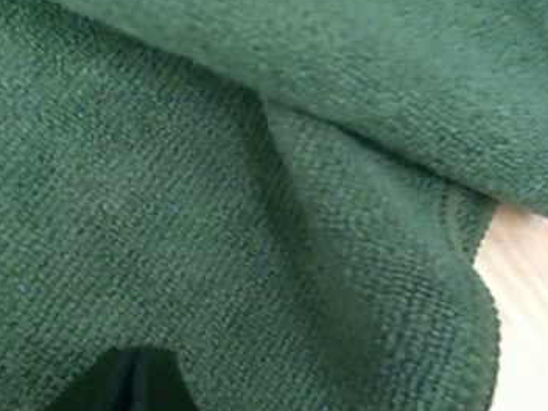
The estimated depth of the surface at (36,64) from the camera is 5 inches.
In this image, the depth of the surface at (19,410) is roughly 4 inches.
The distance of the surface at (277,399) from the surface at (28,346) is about 2 inches.
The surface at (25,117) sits 5 inches from the camera.
